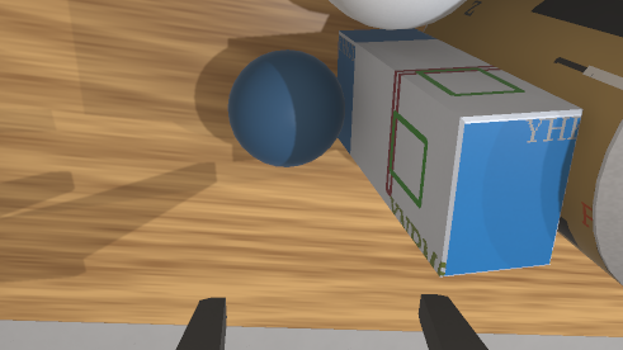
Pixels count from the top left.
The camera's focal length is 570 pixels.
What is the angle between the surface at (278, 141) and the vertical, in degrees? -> 68 degrees
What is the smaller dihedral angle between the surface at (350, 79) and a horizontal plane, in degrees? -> 90 degrees
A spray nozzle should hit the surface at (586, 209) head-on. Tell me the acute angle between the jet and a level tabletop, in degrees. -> 1 degree
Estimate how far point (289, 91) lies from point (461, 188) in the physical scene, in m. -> 0.067 m
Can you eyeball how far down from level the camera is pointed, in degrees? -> 62 degrees
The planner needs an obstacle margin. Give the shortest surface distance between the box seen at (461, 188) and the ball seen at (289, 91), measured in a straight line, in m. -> 0.003 m
